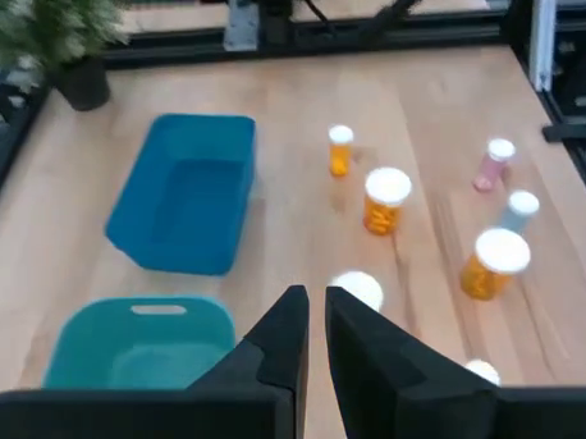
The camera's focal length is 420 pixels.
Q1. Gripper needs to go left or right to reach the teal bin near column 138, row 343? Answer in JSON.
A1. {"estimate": "left"}

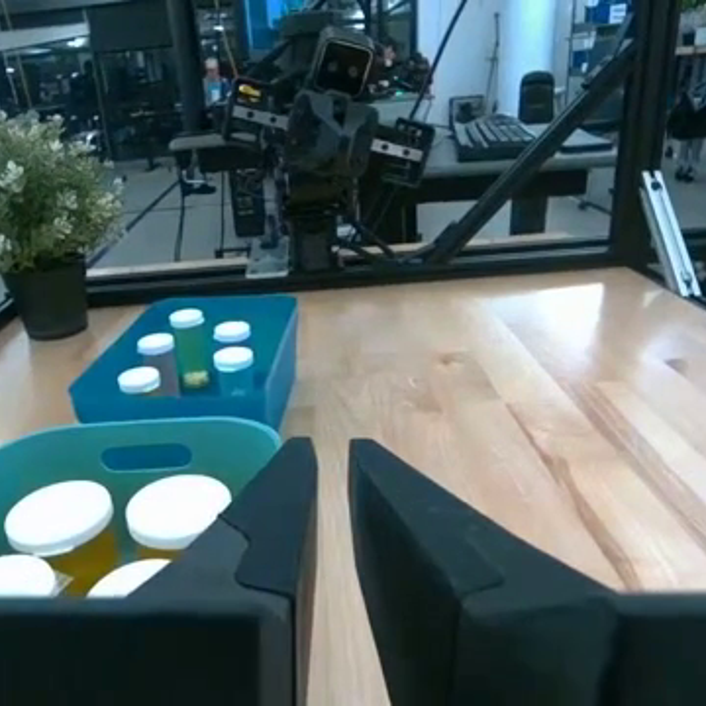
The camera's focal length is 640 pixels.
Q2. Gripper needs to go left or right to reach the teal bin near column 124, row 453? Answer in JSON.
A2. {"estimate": "left"}

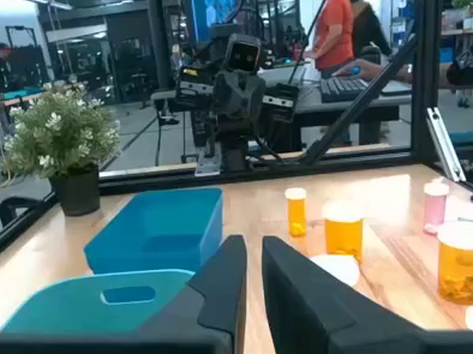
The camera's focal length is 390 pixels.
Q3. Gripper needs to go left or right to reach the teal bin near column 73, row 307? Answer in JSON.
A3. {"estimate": "left"}

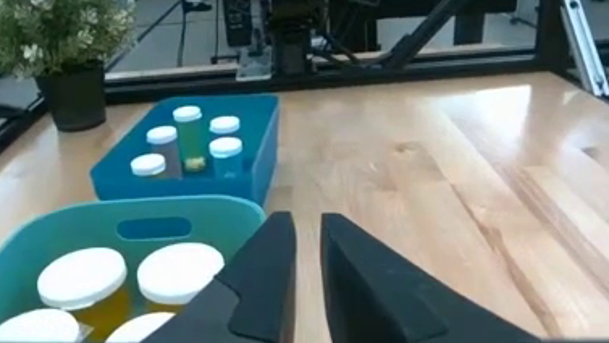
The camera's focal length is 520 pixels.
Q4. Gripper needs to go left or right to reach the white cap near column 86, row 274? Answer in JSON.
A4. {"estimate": "left"}

